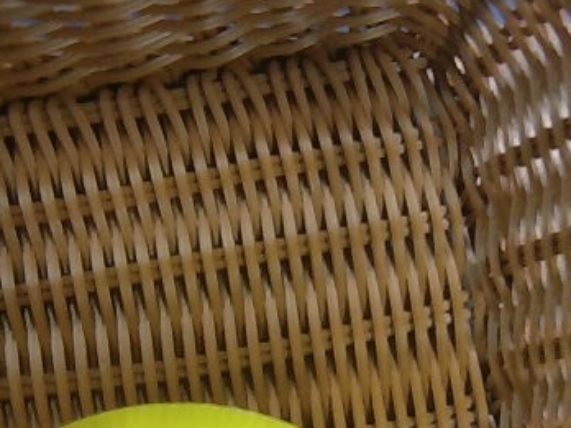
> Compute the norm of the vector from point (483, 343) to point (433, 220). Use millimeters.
My estimate is 35 millimeters.
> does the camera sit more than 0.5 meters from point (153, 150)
no
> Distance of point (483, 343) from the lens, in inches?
Roughly 7.7 inches from the viewpoint.
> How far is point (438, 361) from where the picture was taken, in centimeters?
It's about 19.6 centimeters away.
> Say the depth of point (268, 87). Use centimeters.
20.5 centimeters from the camera.
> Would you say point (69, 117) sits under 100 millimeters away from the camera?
no
